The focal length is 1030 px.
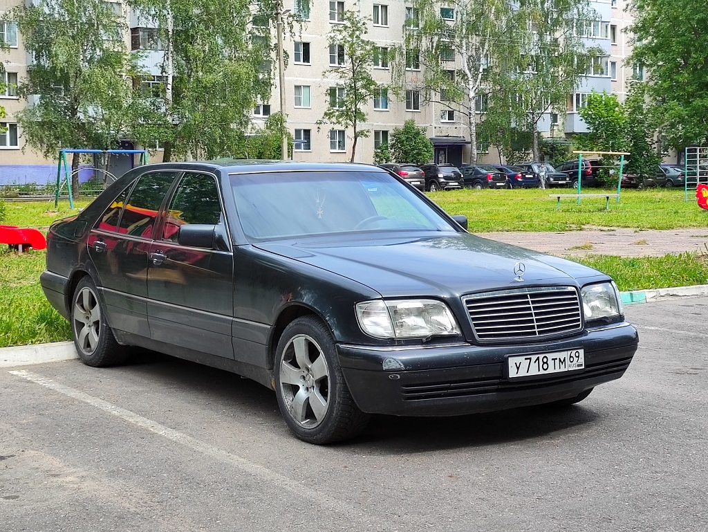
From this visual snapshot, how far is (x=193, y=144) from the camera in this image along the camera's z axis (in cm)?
4947

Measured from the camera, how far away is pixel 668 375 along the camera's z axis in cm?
720

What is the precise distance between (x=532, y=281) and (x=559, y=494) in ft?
4.12

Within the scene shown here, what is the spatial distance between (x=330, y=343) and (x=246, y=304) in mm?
835

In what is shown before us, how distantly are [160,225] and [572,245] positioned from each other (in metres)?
12.3

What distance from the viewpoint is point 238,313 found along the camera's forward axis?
234 inches

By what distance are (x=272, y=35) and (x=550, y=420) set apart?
182ft

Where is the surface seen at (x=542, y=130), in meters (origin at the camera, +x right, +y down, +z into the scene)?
(14.34, -10.31, 78.44)

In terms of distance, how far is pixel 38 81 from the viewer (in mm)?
49312

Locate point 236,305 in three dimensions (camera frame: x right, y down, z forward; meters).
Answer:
(-0.68, 0.23, 5.96)

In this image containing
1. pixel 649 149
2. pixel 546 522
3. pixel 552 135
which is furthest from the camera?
pixel 552 135

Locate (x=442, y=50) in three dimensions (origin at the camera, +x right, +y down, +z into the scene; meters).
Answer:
(5.91, -14.35, 68.56)

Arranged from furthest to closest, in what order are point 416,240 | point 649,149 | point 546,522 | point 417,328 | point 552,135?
point 552,135, point 649,149, point 416,240, point 417,328, point 546,522

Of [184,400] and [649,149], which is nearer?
[184,400]

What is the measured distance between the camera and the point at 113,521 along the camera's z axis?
13.8 feet

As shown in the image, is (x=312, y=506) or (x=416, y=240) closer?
(x=312, y=506)

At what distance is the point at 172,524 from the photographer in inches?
164

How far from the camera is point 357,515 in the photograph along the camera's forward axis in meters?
4.23

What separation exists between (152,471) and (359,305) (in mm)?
1282

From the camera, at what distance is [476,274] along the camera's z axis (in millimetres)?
5363

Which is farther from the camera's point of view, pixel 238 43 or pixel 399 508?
pixel 238 43

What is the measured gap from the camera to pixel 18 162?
5922 cm

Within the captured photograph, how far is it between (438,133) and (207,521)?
2854 inches
